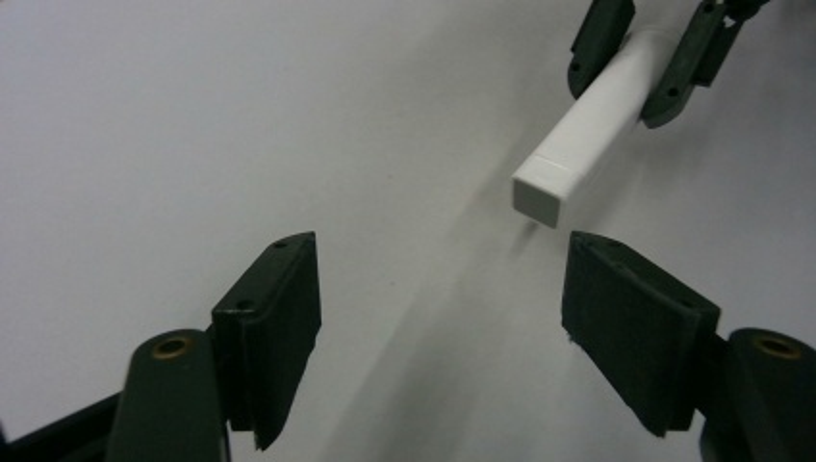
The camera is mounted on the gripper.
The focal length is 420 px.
### Looking at the picture, what's the actual width of the white tube-shaped marker located at column 601, row 118?
about 0.7 in

